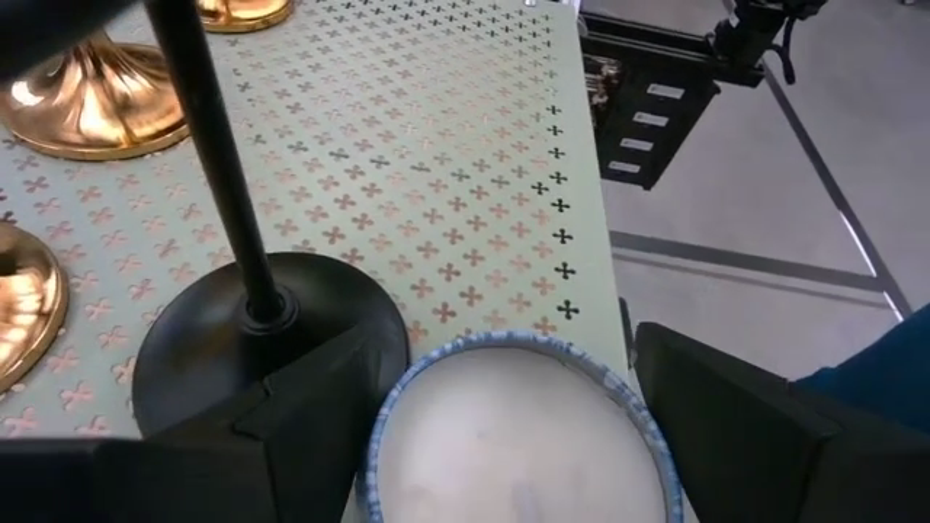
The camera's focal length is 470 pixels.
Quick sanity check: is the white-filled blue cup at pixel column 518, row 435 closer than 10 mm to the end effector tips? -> no
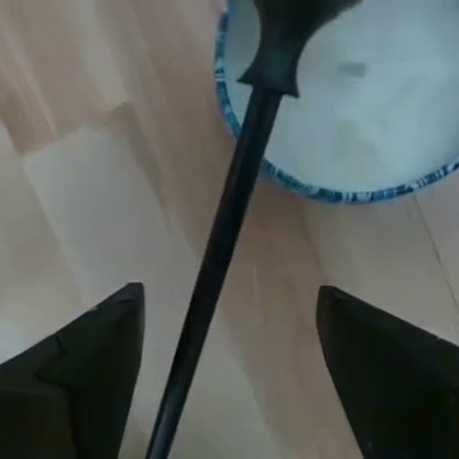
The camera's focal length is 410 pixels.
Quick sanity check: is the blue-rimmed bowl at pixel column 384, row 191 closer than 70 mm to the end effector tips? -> yes
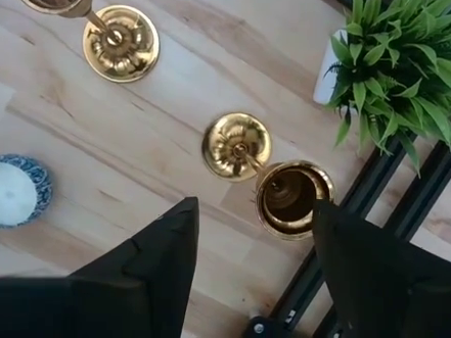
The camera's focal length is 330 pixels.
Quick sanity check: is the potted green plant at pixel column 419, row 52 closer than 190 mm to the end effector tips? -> yes
